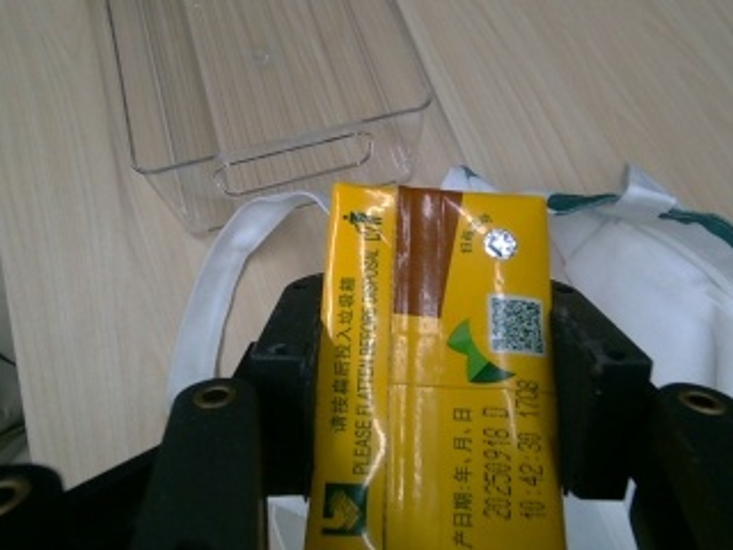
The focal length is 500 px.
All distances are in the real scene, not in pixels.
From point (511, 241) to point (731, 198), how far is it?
336mm

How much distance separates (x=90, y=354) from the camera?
28.5 cm

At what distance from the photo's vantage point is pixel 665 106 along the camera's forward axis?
1.153 ft

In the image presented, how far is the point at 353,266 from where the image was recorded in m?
0.080

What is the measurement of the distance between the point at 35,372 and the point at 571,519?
30.5 centimetres

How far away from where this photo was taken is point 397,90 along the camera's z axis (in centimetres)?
35.1

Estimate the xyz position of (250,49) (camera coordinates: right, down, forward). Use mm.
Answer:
(-84, -164, 361)

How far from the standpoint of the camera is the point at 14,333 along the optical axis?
0.288 m

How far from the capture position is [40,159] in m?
0.326

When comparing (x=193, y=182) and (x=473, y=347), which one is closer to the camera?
(x=473, y=347)

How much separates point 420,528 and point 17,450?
0.424 metres

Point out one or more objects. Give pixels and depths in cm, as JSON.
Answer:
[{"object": "yellow carton", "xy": [438, 354], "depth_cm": 7.5}, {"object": "white bag", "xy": [695, 299], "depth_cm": 26.1}]

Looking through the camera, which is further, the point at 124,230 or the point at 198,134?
the point at 198,134

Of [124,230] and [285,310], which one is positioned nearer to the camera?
[285,310]

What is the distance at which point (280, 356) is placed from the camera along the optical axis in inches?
2.66

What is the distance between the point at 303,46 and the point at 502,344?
1.128 feet

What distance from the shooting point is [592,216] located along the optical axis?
0.912 ft

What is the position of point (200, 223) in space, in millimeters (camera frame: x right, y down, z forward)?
(-99, -31, 300)
